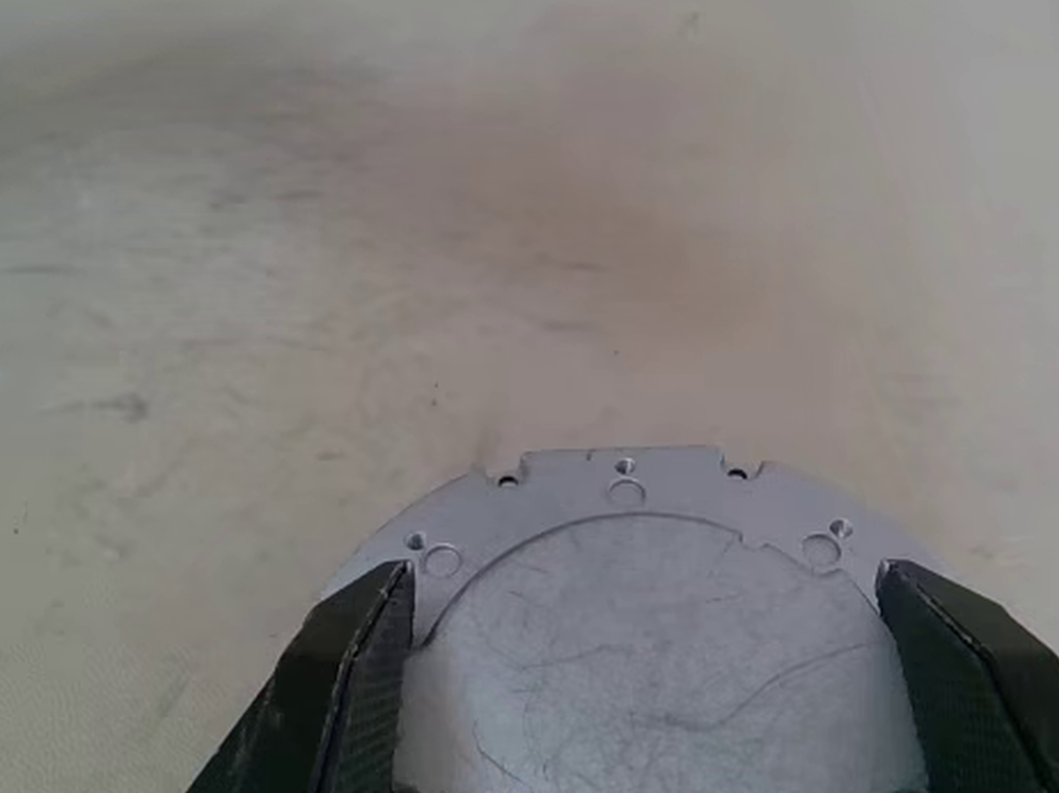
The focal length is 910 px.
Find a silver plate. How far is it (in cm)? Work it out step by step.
Position in the image: (659, 759)
Edge pixels: (397, 757), (909, 716)
Apparent span = √((909 - 397)² + (757 - 716)²) = 514 px
Actual span ≈ 5.3 cm
Distance = focal length × actual span / apparent span = 910 × 5.3 / 514 = 9.4 cm
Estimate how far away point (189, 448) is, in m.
0.156
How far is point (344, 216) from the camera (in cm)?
19.3
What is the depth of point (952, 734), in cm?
8.5
